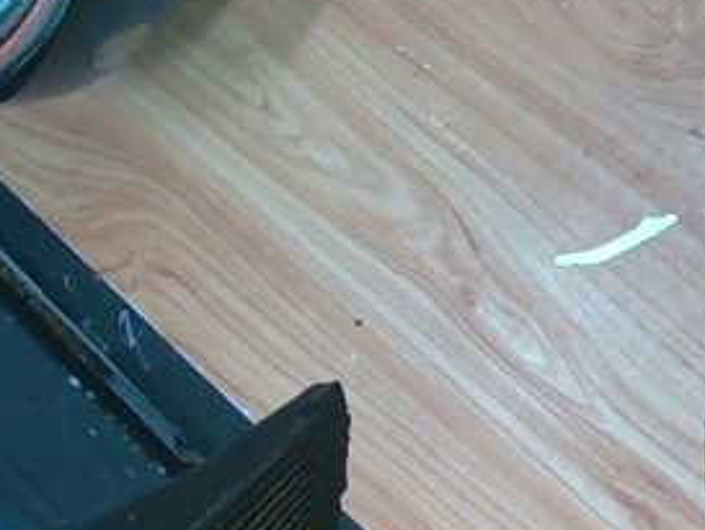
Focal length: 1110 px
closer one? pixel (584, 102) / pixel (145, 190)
Pixel (584, 102)
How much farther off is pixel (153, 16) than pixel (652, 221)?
Approx. 48 mm
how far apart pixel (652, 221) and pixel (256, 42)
Approx. 135 mm
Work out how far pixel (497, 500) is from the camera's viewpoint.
Approx. 293 mm
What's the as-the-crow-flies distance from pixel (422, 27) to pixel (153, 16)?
Approx. 72 mm
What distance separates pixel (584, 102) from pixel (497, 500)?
Approx. 107 mm
